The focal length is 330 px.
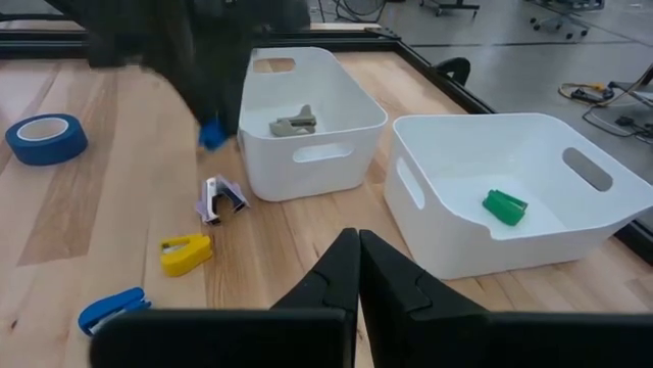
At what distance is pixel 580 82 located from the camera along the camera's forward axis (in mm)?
3031

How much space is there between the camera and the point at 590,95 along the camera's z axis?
9.135 feet

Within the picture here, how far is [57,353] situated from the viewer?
0.698 ft

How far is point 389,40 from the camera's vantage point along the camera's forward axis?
27.38 inches

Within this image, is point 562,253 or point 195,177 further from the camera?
point 195,177

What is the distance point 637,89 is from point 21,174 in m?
3.76

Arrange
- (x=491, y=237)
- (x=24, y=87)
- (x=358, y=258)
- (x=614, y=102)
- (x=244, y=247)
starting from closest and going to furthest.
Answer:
(x=358, y=258)
(x=491, y=237)
(x=244, y=247)
(x=24, y=87)
(x=614, y=102)

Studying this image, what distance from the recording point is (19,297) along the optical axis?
236mm

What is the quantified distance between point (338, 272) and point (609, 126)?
10.539 ft

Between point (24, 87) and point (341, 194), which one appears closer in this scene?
point (341, 194)

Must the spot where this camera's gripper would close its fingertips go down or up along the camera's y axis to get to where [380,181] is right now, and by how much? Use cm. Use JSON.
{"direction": "up", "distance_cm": 2.5}

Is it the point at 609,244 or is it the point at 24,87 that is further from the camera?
the point at 24,87

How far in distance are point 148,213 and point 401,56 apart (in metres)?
0.56

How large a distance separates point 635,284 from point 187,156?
0.46 metres

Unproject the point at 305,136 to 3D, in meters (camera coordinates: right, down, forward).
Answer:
(-0.018, -0.042, 0.279)

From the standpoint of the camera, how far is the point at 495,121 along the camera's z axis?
34.5 cm

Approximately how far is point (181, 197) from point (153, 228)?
42 mm

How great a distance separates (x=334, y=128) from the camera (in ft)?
1.40

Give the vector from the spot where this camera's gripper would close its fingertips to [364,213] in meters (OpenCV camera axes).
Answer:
(0.027, 0.007, 0.226)

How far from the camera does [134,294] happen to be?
9.02 inches

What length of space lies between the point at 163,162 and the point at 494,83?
10.180ft

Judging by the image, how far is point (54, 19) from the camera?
1.957 feet

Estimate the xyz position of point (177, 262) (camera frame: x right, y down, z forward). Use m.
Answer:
(-0.115, 0.057, 0.254)

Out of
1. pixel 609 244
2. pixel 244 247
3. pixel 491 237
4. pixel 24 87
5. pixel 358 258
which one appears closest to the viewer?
pixel 358 258

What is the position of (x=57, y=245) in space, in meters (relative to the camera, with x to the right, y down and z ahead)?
(-0.221, 0.048, 0.270)

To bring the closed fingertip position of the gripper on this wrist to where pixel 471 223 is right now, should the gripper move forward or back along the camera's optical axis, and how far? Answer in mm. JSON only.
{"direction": "forward", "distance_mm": 119}

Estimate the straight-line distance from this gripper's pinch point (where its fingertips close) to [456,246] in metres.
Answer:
0.17
